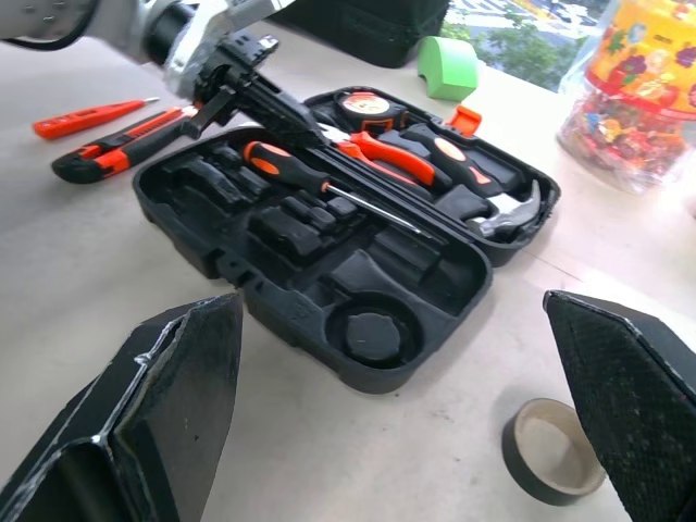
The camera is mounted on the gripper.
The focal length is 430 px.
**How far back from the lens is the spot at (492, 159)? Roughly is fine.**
0.41 metres, roughly.

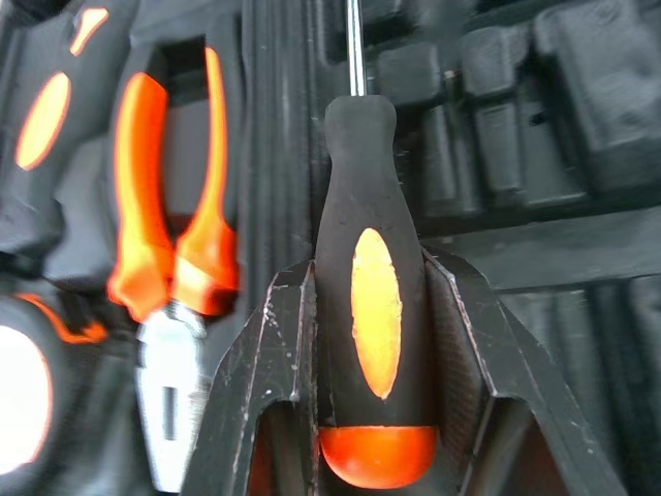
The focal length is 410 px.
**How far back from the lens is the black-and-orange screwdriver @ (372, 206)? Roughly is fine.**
0.08 metres, roughly.

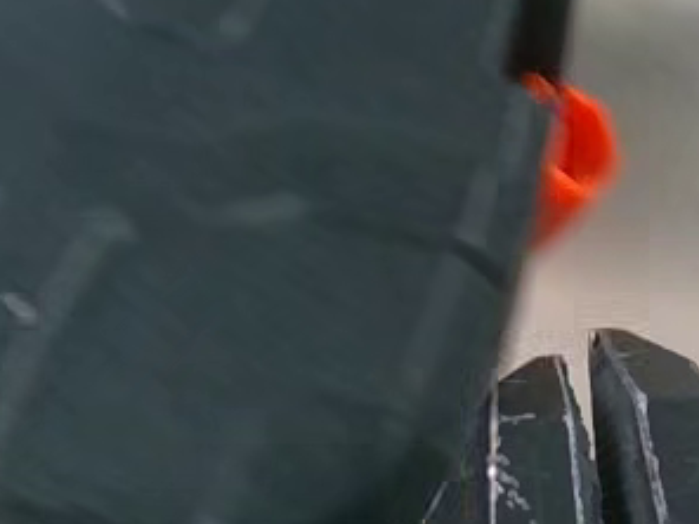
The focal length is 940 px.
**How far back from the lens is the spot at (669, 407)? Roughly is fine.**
0.07 metres, roughly.

